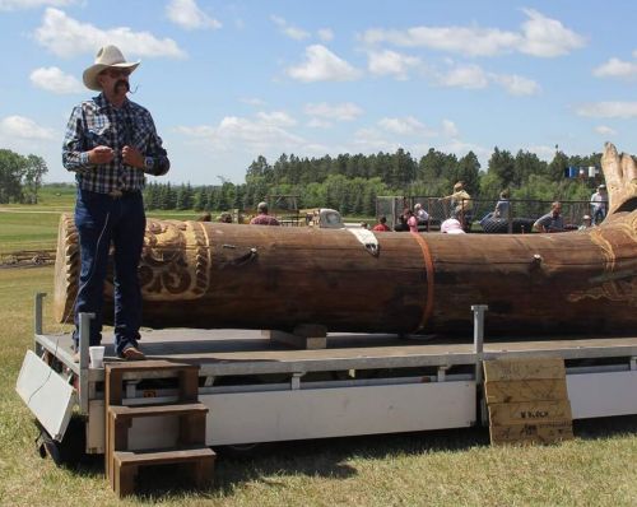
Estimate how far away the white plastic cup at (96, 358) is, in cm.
526.6
